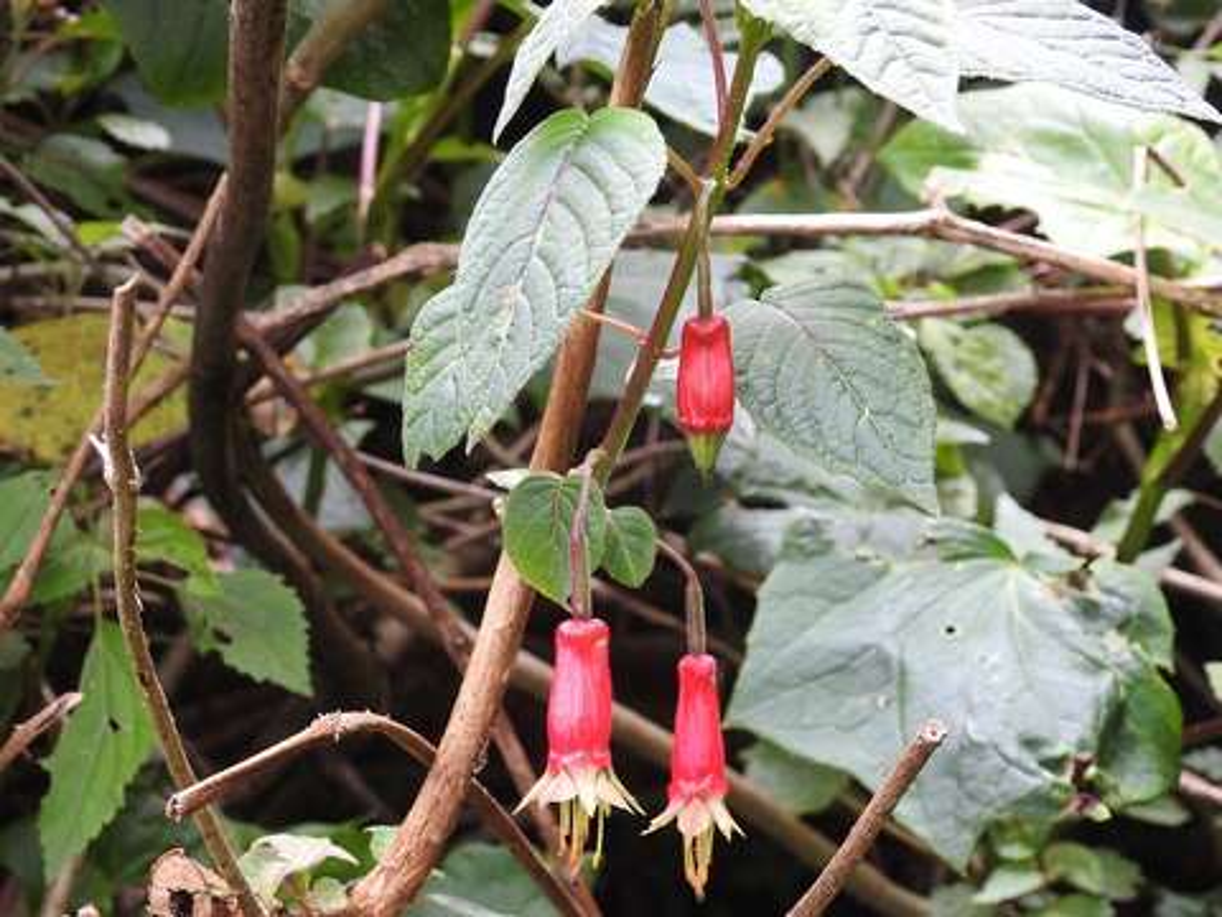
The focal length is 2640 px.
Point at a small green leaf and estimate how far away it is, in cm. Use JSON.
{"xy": [525, 271], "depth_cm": 42.5}
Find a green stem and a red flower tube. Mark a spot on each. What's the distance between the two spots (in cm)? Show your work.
Green stem: at (688, 245), depth: about 45.2 cm
Red flower tube: at (581, 739), depth: about 44.5 cm
Offset across the image: about 8.6 cm
Depth offset = 45.2 - 44.5 = 0.7 cm
Straight-line distance = sqrt(offset across the image^2 + depth offset^2) = sqrt(8.6^2 + 0.7^2) = 8.6 cm
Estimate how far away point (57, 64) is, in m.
0.838
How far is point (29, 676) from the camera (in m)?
0.656
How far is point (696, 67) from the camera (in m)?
0.648
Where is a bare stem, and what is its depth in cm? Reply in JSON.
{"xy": [581, 546], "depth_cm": 44.6}
